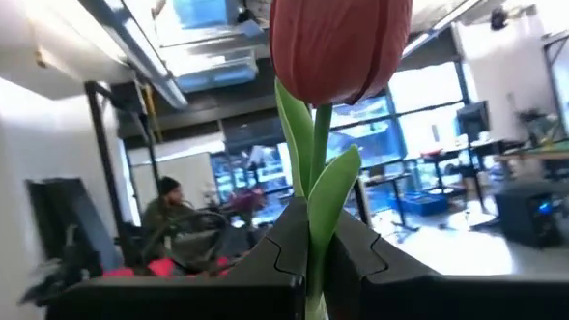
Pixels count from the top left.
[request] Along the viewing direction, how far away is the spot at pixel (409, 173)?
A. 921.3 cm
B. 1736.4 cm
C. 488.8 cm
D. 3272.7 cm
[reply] C
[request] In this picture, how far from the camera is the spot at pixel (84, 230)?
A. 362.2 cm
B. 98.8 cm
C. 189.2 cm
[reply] A
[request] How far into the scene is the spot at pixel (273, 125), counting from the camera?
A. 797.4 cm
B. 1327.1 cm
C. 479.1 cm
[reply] C
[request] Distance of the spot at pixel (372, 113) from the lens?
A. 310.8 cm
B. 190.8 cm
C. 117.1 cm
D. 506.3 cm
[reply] D
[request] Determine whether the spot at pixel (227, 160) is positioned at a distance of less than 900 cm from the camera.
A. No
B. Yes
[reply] B
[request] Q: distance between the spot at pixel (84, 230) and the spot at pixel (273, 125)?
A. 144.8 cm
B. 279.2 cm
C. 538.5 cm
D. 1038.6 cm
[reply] B
